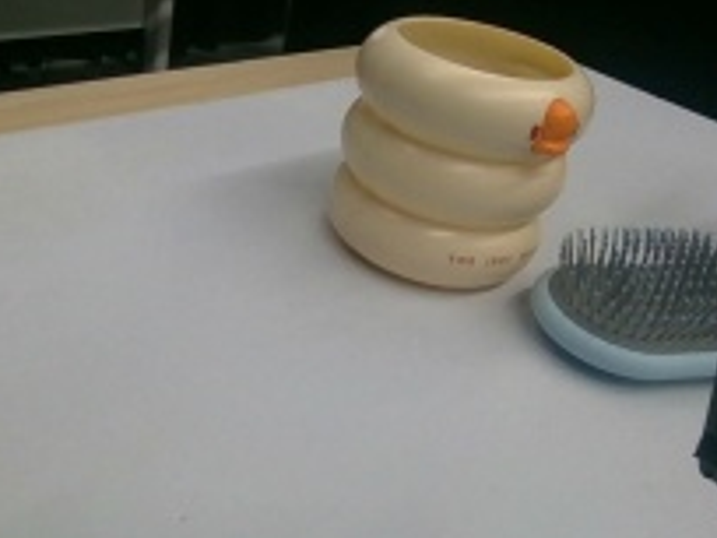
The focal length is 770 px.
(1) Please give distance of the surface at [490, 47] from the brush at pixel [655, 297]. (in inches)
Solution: 5.4
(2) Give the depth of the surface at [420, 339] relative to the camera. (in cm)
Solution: 32.1
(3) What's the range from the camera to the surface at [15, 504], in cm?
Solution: 20.7
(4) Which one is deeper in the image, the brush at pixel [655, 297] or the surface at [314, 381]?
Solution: brush at pixel [655, 297]
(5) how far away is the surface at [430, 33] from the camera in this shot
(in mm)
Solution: 369
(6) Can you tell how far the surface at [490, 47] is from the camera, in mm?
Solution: 372
